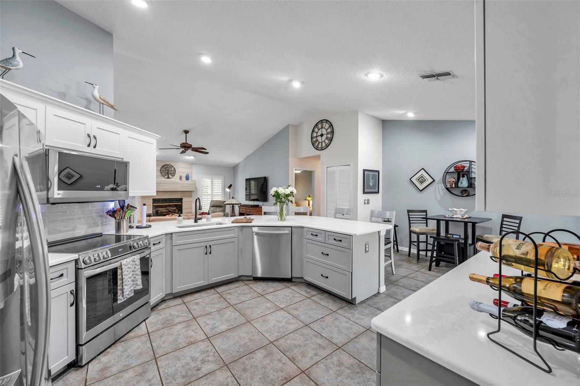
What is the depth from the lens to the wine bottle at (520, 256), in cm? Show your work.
Edge pixels: (476, 243), (575, 267)
Actual size across the line of sight ≈ 29.1 cm
Size in pixels = sqrt((575 - 476)^2 + (267 - 243)^2) = 102 px
Focal length ≈ 240 px
Depth = focal length * actual size / size in pixels = 240 * 29.1 / 102 = 68.5 cm
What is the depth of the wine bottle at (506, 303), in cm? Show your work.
Edge pixels: (493, 299), (519, 306)
Actual size across the line of sight ≈ 8.9 cm
Size in pixels = sqrt((519 - 493)^2 + (306 - 299)^2) = 27 px
Depth = focal length * actual size / size in pixels = 240 * 8.9 / 27 = 79.1 cm
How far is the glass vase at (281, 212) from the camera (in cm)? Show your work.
Edge pixels: (282, 202), (281, 221)
Actual size across the line of sight ≈ 28.6 cm
Size in pixels = sqrt((282 - 281)^2 + (221 - 202)^2) = 19 px
Depth = focal length * actual size / size in pixels = 240 * 28.6 / 19 = 361.3 cm
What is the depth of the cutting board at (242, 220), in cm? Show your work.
Edge pixels: (232, 220), (253, 220)
Actual size across the line of sight ≈ 32.8 cm
Size in pixels = 253 - 232 = 21 px
Depth = focal length * actual size / size in pixels = 240 * 32.8 / 21 = 374.9 cm
